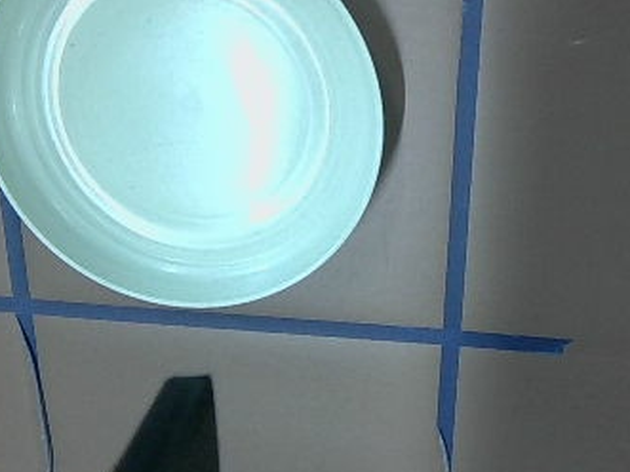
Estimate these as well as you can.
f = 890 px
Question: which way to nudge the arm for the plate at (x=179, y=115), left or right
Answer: left

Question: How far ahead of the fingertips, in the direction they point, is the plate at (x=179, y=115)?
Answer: 29 cm

